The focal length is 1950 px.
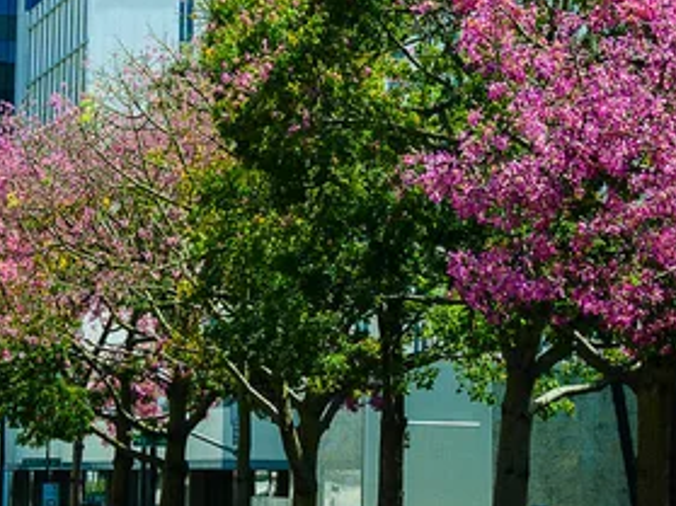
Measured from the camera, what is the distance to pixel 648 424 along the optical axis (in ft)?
91.5

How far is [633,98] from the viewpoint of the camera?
20.1 m

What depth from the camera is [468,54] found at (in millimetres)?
25649

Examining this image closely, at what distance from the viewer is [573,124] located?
2044 cm

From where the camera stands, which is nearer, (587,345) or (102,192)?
(587,345)

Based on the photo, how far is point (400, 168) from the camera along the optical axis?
27.4 metres

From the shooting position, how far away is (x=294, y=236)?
31913 mm

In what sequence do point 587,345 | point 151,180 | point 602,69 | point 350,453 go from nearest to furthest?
point 602,69, point 587,345, point 151,180, point 350,453

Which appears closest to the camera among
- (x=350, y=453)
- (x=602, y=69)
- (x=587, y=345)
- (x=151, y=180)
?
(x=602, y=69)

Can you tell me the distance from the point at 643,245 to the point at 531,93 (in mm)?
2515

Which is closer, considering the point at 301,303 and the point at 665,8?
the point at 665,8

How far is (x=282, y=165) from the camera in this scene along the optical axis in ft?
96.9

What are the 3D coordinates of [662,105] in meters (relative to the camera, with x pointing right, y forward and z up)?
(3.35, 20.00, 1.53)

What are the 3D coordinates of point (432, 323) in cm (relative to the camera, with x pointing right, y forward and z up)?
(174, 3592, -130)

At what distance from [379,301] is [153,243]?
38.6 feet

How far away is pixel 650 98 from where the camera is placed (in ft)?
65.6

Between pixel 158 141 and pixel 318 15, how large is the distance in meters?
13.8

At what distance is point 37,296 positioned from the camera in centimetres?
4443

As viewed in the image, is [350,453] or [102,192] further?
[350,453]

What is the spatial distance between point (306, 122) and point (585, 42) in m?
4.55

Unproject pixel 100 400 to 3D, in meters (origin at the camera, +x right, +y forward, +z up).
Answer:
(-6.33, 52.15, -3.94)

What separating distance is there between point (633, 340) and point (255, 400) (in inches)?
765

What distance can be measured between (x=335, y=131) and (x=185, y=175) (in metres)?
11.1
